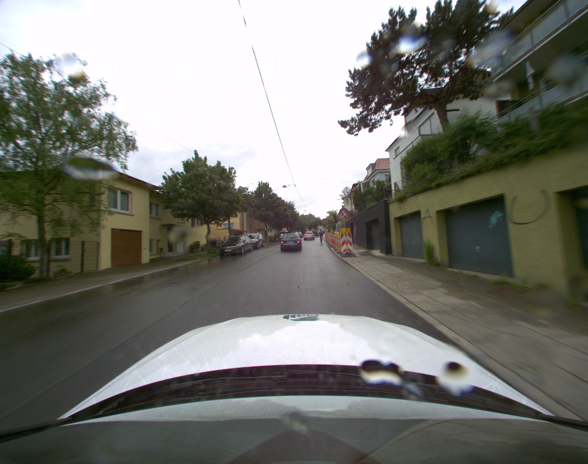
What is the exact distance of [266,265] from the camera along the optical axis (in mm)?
10172

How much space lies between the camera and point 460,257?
296 inches

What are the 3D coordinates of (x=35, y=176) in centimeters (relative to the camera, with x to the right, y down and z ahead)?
(-1300, -266, 1090)

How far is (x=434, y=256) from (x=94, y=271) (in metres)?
16.7

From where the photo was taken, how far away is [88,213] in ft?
41.4

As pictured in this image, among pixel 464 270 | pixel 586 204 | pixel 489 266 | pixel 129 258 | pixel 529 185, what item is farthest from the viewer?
pixel 129 258

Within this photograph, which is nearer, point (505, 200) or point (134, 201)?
point (505, 200)

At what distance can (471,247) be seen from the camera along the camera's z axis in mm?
7060

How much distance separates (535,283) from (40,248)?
70.1 feet

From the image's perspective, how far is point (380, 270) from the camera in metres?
7.85

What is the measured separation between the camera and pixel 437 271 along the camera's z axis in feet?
23.7

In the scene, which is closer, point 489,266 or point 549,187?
point 549,187

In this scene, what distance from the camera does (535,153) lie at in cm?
454

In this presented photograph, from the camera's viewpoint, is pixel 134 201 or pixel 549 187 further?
pixel 134 201

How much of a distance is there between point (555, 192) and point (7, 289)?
17180 millimetres

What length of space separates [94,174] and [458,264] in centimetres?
1677

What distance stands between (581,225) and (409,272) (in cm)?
377

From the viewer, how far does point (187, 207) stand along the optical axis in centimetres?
1621

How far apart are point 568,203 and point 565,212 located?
20cm

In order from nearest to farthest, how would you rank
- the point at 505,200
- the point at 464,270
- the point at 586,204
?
1. the point at 586,204
2. the point at 505,200
3. the point at 464,270

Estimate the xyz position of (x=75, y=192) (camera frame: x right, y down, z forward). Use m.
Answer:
(-10.92, -1.86, 10.81)

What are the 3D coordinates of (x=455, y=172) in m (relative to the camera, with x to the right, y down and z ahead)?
(5.11, -1.86, 7.13)

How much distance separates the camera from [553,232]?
439 centimetres
